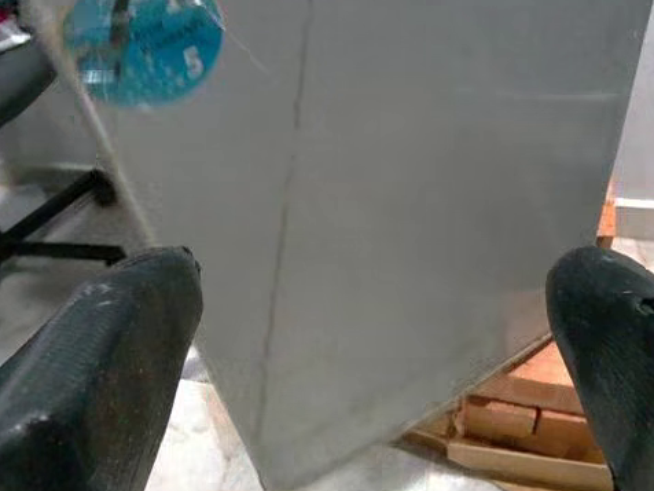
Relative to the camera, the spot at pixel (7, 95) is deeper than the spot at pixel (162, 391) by 88.8 centimeters.
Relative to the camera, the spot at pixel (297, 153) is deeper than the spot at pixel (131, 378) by 24.6 centimeters.
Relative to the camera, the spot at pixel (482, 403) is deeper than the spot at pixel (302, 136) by 44.6 centimeters.
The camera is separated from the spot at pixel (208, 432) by 92.9 centimeters.
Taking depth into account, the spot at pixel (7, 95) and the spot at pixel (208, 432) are 66.9 centimeters apart.
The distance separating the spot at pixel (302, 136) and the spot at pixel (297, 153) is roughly 1.0 centimeters.
